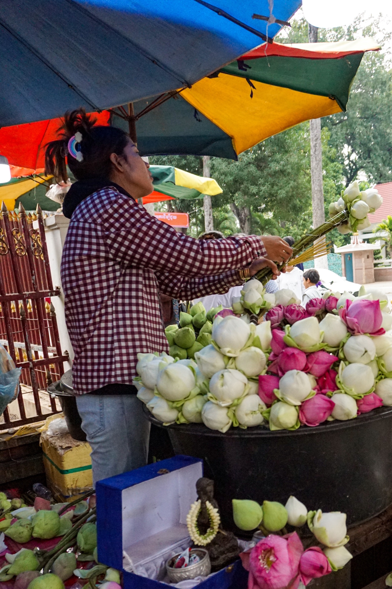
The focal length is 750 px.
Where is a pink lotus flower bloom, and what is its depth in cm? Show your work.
Pixel: (362, 317)
Endpoints: (341, 307), (384, 329)
Size in the image = √((384 - 341)² + (329 - 307)²) = 48 px
Actual size ≈ 12.1 cm
Distance = focal length · actual size / size in the image = 750 · 12.1 / 48 = 189.1 cm
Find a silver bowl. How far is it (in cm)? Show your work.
Pixel: (191, 569)
Endpoints: (167, 574), (209, 560)
Size in the image = √((209 - 167)² + (574 - 560)²) = 44 px
Actual size ≈ 10.4 cm
Distance = focal length · actual size / size in the image = 750 · 10.4 / 44 = 177.3 cm
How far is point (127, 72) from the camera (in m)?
3.007
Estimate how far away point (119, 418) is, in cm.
226.0
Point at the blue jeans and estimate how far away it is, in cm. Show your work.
Pixel: (114, 432)
Endpoints: (104, 395), (123, 471)
Size in the image = √((123 - 104)² + (471 - 395)²) = 78 px
Actual size ≈ 23.8 cm
Distance = focal length · actual size / size in the image = 750 · 23.8 / 78 = 228.8 cm
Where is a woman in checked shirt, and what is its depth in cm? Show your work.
Pixel: (128, 279)
Endpoints: (119, 129), (128, 468)
Size in the image = √((128 - 119)² + (468 - 129)²) = 339 px
Actual size ≈ 101.3 cm
Distance = focal length · actual size / size in the image = 750 · 101.3 / 339 = 224.1 cm
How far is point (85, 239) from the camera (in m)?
2.207
